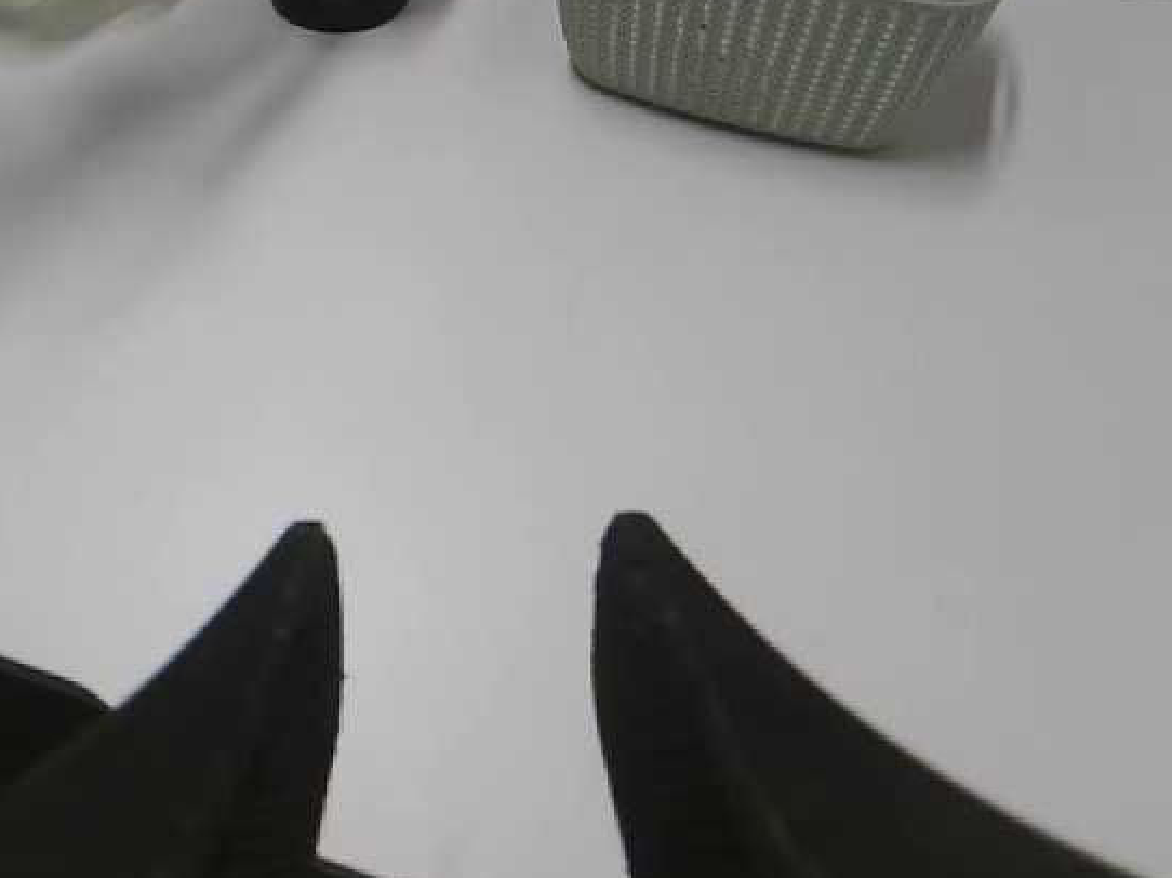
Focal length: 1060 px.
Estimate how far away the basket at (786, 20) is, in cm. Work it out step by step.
Real span ≈ 18.2 cm
Edge pixels: (563, 25), (984, 25)
Span in pixels = 984 − 563 = 421 px
Distance = focal length × real span / span in pixels = 1060 × 18.2 / 421 = 45.8 cm
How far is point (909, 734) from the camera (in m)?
0.330
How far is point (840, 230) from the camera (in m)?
0.467
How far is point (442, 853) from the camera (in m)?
0.307
